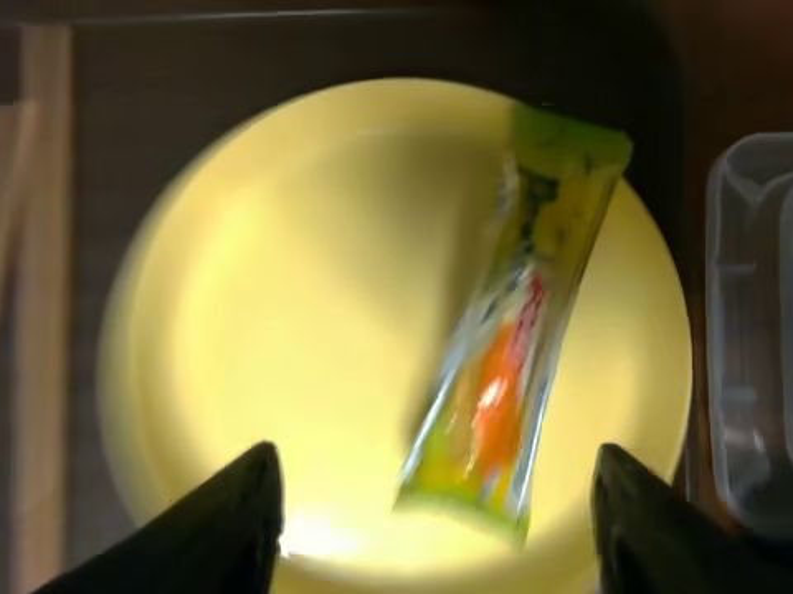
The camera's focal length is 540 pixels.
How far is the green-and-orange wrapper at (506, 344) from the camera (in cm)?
18.2
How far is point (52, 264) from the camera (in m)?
0.194
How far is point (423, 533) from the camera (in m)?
0.193
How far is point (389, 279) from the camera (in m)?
0.195
